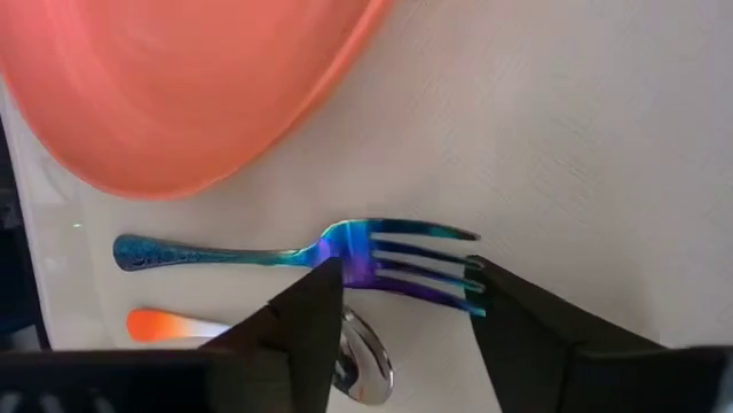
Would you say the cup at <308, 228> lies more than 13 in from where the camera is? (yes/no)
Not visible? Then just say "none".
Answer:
none
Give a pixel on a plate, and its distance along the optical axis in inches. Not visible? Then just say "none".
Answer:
<172, 80>, 6.1 in
